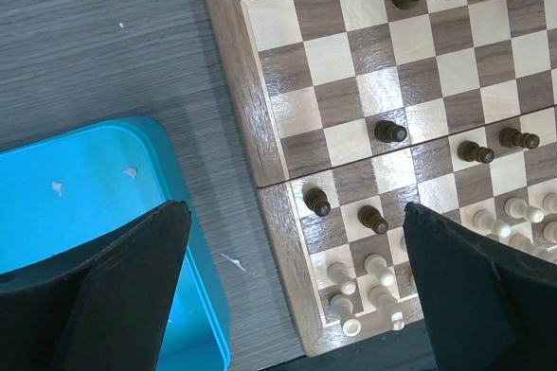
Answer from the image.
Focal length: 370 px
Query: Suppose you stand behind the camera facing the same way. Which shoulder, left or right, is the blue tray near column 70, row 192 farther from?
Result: Right.
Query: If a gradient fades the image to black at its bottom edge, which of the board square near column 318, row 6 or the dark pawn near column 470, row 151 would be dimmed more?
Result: The dark pawn.
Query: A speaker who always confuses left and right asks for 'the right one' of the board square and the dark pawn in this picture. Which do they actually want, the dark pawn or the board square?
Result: The board square.
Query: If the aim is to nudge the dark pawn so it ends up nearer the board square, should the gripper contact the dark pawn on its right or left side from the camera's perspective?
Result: Right.
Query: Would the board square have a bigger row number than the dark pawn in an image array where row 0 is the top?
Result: No.
